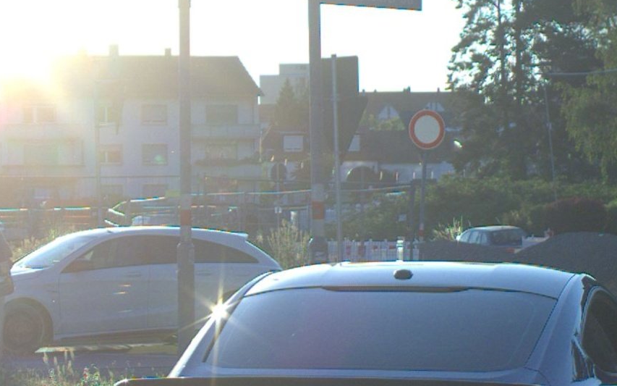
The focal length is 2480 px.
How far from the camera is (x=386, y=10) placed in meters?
21.4

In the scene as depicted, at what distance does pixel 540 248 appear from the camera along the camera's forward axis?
72.4 metres

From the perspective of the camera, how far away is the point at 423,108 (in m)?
37.5

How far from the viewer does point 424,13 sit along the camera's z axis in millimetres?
21618

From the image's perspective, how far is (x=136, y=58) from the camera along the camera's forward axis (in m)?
33.2

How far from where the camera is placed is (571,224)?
241ft

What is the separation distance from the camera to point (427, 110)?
123 feet

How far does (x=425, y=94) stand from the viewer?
37.8 m

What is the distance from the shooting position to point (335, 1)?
69.4ft
